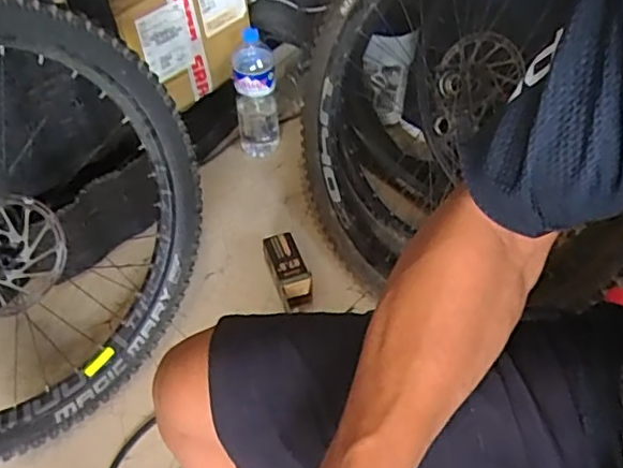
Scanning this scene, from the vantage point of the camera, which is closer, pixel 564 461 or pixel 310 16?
pixel 564 461

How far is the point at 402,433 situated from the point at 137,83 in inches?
28.09

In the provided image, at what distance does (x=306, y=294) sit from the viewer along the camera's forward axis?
112.4 cm

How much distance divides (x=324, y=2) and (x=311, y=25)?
0.054m

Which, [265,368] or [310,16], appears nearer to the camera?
[265,368]

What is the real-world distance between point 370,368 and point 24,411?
2.482 ft

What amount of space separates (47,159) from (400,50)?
750 mm

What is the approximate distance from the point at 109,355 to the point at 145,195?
1.048 ft

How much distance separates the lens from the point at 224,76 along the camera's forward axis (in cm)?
132.5

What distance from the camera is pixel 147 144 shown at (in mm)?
971

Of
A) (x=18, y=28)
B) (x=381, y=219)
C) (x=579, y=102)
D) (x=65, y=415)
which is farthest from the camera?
(x=381, y=219)

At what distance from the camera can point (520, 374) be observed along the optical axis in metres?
0.480

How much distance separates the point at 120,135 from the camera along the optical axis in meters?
1.088

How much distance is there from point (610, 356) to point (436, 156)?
0.590 m

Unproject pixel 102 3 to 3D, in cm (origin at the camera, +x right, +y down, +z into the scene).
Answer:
(-32.8, -36.0, 92.3)

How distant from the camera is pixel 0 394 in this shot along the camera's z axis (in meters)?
1.086

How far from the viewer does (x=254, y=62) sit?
4.113 feet

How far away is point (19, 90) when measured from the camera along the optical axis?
915 millimetres

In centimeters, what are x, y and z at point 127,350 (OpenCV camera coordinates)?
(-31.8, 19.9, 103.6)

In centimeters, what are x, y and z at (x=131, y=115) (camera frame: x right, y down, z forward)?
(-28.2, -18.5, 93.1)

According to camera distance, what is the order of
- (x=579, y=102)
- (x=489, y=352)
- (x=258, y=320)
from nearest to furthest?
(x=579, y=102) → (x=489, y=352) → (x=258, y=320)

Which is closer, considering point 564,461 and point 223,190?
point 564,461

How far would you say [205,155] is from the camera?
1414 millimetres
